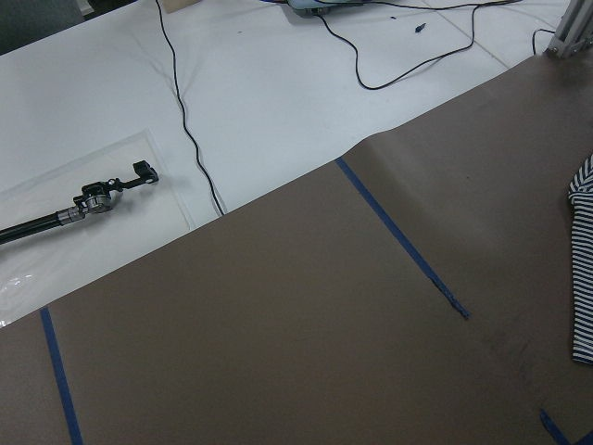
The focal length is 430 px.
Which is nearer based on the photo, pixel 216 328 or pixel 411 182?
pixel 216 328

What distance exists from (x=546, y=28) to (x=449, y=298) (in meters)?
0.652

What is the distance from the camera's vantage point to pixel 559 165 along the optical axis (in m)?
0.539

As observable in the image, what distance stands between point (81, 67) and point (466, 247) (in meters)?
0.807

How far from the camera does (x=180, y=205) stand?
0.682 metres

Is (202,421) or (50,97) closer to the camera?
(202,421)

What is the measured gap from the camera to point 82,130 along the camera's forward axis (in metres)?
0.779

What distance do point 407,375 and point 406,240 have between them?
0.498 feet

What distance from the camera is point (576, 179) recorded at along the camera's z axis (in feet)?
1.709

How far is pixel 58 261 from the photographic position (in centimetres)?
64.6

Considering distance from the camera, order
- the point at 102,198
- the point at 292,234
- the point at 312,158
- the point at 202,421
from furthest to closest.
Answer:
the point at 312,158 > the point at 102,198 > the point at 292,234 > the point at 202,421

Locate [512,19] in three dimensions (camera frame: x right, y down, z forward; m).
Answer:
(0.421, -0.401, 0.836)

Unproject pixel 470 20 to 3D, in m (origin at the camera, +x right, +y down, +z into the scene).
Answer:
(0.340, -0.400, 0.843)

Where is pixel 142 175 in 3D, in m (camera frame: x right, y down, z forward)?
(-0.240, -0.077, 0.670)

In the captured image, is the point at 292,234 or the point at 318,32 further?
the point at 318,32

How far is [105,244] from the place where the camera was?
2.150 feet

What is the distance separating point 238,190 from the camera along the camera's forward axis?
0.687 m

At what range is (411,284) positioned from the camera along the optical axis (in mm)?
477

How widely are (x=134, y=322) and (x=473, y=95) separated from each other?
1.745 ft

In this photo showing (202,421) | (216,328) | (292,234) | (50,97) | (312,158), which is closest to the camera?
(202,421)

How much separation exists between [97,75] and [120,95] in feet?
0.271

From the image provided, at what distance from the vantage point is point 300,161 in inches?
27.78

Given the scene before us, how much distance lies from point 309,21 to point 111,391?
2.505 feet
